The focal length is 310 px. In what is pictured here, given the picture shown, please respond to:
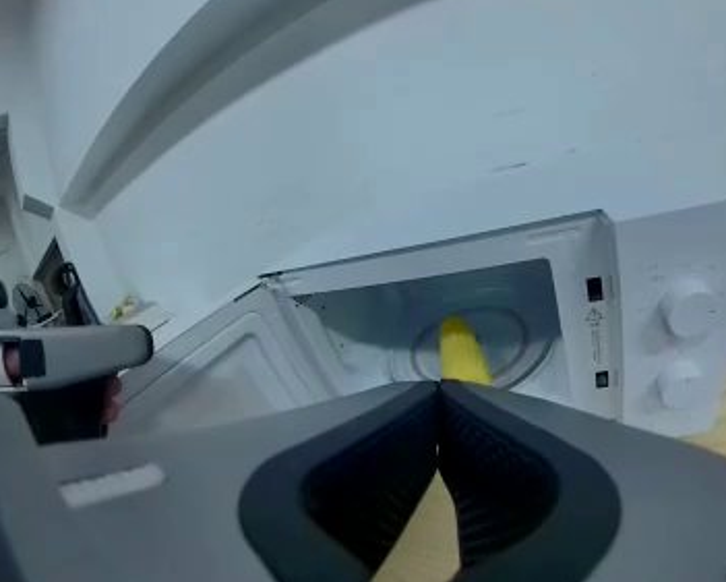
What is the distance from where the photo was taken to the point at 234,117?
75.6cm

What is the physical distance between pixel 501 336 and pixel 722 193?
0.341 metres

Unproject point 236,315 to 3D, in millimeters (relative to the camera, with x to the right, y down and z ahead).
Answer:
(-129, 27, 327)

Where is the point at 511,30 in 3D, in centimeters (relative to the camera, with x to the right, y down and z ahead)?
(22.8, -43.2, 36.5)

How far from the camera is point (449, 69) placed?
452mm

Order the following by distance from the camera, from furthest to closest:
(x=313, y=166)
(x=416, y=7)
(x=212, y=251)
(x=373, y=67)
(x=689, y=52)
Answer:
1. (x=212, y=251)
2. (x=313, y=166)
3. (x=373, y=67)
4. (x=416, y=7)
5. (x=689, y=52)

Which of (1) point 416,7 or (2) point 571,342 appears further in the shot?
(1) point 416,7

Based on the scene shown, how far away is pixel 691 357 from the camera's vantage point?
15.3 cm

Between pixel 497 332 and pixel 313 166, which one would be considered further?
pixel 313 166

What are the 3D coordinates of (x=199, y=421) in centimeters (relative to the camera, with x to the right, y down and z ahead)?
(-16.3, 12.9, 30.2)

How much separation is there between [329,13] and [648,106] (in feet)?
2.112

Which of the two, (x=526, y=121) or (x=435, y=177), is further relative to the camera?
(x=435, y=177)

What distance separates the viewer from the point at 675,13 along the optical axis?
205 mm

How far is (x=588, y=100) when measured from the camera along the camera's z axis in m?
0.359

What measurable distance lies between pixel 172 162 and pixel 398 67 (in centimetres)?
88.0

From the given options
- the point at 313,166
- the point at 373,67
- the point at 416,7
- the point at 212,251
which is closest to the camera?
the point at 416,7

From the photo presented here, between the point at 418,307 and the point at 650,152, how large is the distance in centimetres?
50.2

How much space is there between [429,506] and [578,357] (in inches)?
8.72

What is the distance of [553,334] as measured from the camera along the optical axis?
1.198 feet

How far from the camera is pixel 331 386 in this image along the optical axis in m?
0.414

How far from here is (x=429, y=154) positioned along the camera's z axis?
551mm

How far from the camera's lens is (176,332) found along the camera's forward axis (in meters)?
0.287

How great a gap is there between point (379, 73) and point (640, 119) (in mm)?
491
